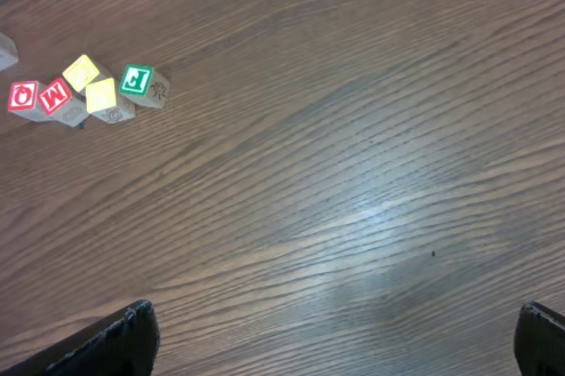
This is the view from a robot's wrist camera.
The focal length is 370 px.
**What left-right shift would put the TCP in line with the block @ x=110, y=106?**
Left by 21.4 centimetres

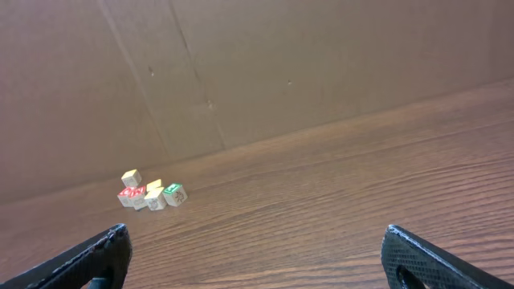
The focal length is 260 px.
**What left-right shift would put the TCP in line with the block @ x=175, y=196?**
Left by 14.9 centimetres

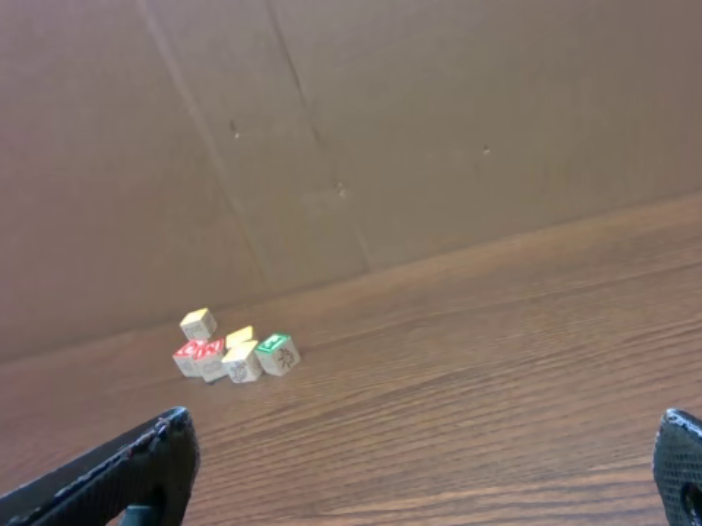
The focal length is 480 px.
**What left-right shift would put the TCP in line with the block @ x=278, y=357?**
Left by 14.9 centimetres

